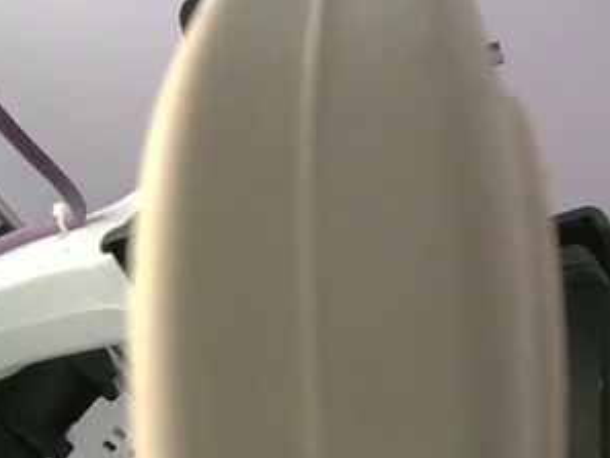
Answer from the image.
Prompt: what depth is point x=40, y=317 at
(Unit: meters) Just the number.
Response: 0.427

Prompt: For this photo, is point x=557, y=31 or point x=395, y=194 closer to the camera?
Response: point x=395, y=194

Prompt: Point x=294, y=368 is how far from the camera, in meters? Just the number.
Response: 0.055

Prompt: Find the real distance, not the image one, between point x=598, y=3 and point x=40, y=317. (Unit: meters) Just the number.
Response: 0.444

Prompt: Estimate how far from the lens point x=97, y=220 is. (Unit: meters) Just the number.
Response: 0.406

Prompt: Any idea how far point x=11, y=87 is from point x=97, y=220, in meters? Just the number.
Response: 0.395

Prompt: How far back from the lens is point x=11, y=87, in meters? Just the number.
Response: 0.754

